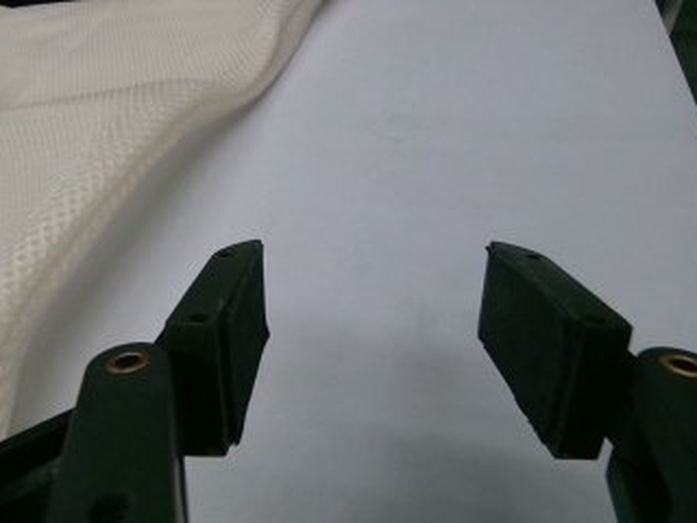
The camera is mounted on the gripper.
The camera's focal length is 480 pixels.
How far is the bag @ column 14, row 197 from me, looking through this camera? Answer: 22.3cm
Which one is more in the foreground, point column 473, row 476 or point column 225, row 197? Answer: point column 473, row 476
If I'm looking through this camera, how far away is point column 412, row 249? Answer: 18.0cm
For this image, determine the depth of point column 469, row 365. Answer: 14.8cm
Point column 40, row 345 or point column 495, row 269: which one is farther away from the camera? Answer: point column 40, row 345
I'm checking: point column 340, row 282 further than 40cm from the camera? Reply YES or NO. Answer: NO
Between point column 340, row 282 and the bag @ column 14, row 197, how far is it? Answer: 17.1cm
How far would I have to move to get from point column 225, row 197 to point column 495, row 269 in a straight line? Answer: 14.6cm
